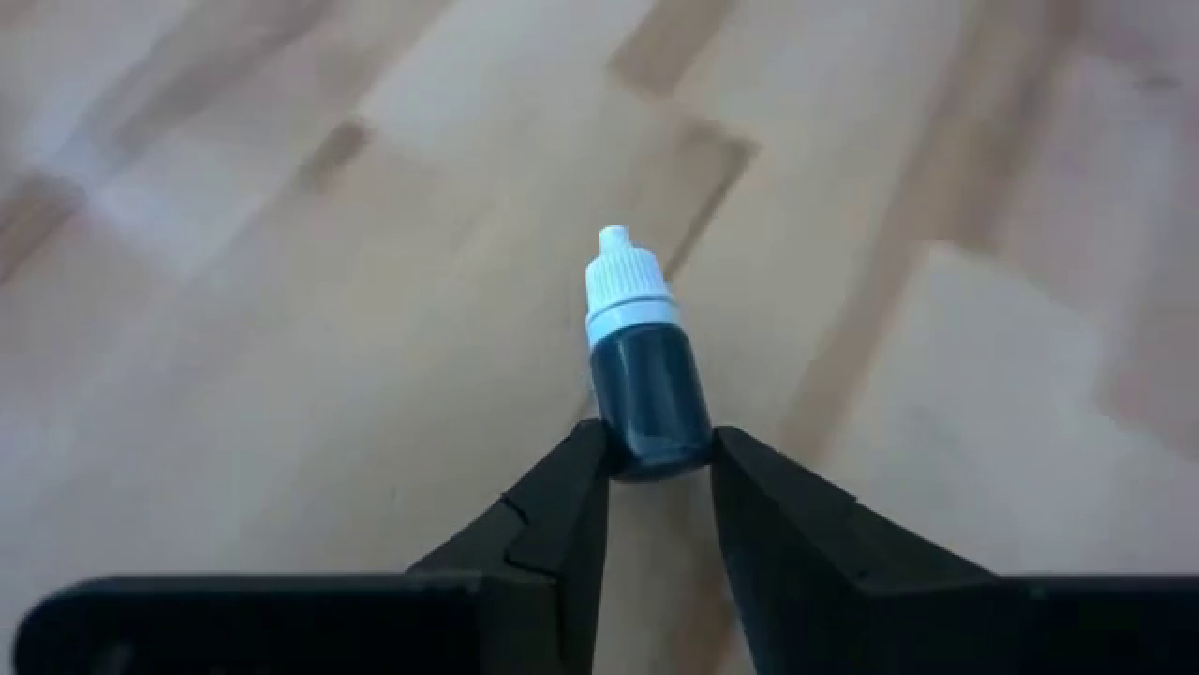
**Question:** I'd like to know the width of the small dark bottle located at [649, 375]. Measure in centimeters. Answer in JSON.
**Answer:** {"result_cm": 1.7}

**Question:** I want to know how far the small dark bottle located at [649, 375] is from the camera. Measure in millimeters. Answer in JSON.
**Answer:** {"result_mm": 100}

